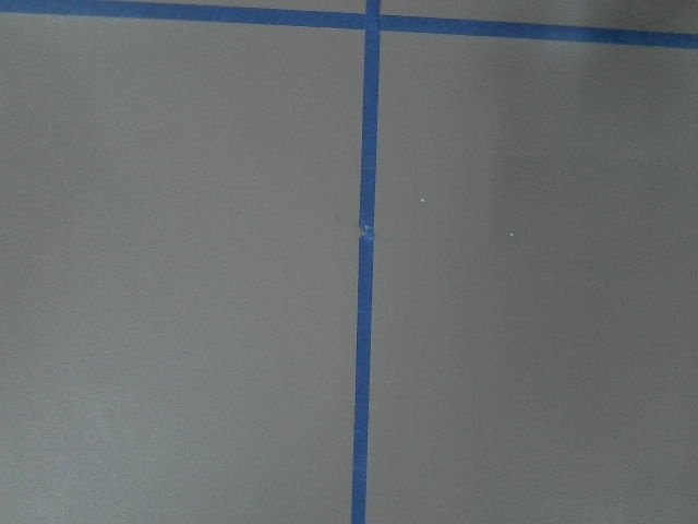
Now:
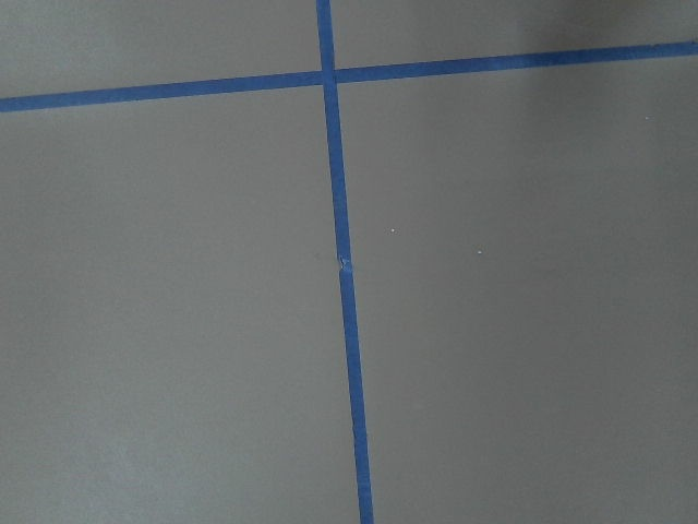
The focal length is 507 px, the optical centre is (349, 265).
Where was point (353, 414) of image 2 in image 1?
[356, 392]
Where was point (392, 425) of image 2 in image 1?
[395, 407]
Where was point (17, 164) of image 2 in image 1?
[8, 75]
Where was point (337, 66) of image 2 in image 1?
[383, 11]
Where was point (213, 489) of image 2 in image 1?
[195, 459]
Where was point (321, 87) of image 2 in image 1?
[362, 32]
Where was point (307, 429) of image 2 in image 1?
[304, 404]
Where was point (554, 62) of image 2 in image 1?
[614, 40]
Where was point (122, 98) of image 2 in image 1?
[138, 15]
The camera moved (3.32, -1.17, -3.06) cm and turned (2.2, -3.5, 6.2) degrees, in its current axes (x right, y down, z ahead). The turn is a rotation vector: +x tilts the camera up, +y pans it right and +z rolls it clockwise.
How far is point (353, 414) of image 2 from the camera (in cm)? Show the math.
Same point in image 1: (356, 392)
Lens distortion: small
Without the rotation = (356, 392) rotated by (-2.2, 3.5, -6.2) degrees = (402, 410)
Parallax in x = 402 - 353 = 49 px
Pixels from centre = 402 - 349 = 53 px
Depth = (focal length · move right - pixels from centre · move ahead) / parallax = (507 · 3.32 - 53 · (-3.06)) / 49 = (1683.24 - (-162.18)) / 49 = 1845.42 / 49 = 37.7 cm
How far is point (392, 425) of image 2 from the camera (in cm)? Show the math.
Same point in image 1: (395, 407)
Lens distortion: small
Without the rotation = (395, 407) rotated by (-2.2, 3.5, -6.2) degrees = (444, 422)
Parallax in x = 444 - 392 = 52 px
Pixels from centre = 444 - 349 = 95 px
Depth = (focal length · move right - pixels from centre · move ahead) / parallax = (507 · 3.32 - 95 · (-3.06)) / 52 = (1683.24 - (-290.7)) / 52 = 1973.94 / 52 = 38.0 cm
